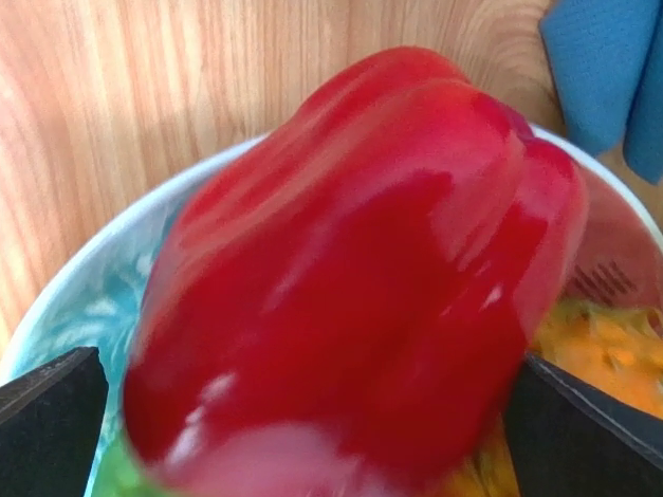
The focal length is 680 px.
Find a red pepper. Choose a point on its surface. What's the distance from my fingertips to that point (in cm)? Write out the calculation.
Where the fingertips would meet: pixel (300, 362), depth ≈ 14.9 cm
Red pepper: pixel (361, 268), depth ≈ 11.2 cm
Ahead = object depth - fingertip depth = 11.2 - 14.9 = -3.7 cm
Right of the fingertips ≈ 1.0 cm
Down from the fingertips ≈ -2.0 cm
Total distance = √(ahead² + right² + down²) = √((-3.7)² + 1.0² + (-2.0)²) = 4.3 cm
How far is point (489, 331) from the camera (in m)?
0.123
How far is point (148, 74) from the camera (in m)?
0.167
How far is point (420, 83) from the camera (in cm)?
12.3
